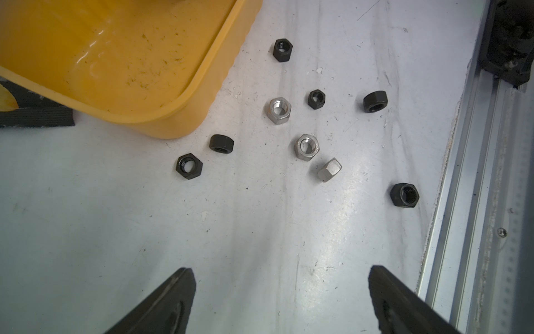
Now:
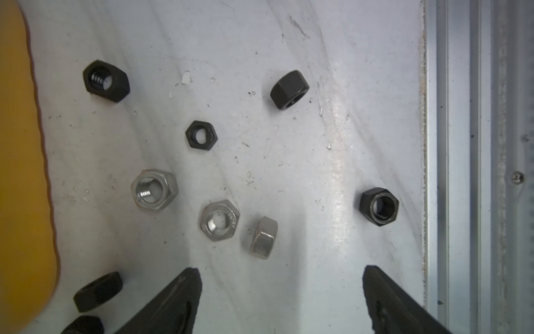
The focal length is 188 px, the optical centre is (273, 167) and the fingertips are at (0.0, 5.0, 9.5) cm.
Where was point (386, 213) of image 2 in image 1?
[408, 201]
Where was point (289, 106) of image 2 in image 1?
[369, 112]
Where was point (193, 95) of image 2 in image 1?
[319, 80]
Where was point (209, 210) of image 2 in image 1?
[306, 136]
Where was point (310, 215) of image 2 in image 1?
[358, 179]
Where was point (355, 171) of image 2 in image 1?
[394, 168]
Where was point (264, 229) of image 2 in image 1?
[329, 167]
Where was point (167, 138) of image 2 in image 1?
[295, 91]
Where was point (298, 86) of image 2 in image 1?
[383, 99]
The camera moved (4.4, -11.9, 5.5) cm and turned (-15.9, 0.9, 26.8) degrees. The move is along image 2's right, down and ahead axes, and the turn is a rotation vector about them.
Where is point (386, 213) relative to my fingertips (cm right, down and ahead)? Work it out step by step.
Match in image 1: (408, 201)
Lens distortion: small
Without the rotation = (408, 201) rotated by (15.9, -0.9, -26.8) degrees = (397, 85)
Shift in y = 85 - 213 = -128 px
Pixels from centre = 85 - 167 = -82 px
Depth = (focal length * move down - pixels from centre * move ahead) / shift = (188 * (-11.9) - (-82) * 5.5) / (-128) = (-2237.2 - (-451)) / (-128) = -1786.2 / (-128) = 14.0 cm
Right of the camera: about 8.4 cm
Down from the camera: about 3.2 cm
Offset = (right, down, depth) - fingertips = (8.4, 3.2, 14.0) - (0.0, 5.0, 9.5) = (8.4, -1.8, 4.5) cm
Is that point where the fingertips would close? no
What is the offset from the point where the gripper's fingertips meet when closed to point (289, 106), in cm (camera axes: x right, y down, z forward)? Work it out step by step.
Match in image 1: (369, 112)
Lens distortion: small
Without the rotation = (369, 112) rotated by (15.9, -0.9, -26.8) degrees = (327, 5)
Shift in y = 5 - 106 = -101 px
Pixels from centre = 5 - 167 = -162 px
Depth = (focal length * move down - pixels from centre * move ahead) / shift = (188 * (-11.9) - (-162) * 5.5) / (-101) = (-2237.2 - (-891)) / (-101) = -1346.2 / (-101) = 13.3 cm
Right of the camera: about 1.1 cm
Down from the camera: about -4.1 cm
Offset = (right, down, depth) - fingertips = (1.1, -4.1, 13.3) - (0.0, 5.0, 9.5) = (1.1, -9.1, 3.8) cm
Is that point where the fingertips would close? no
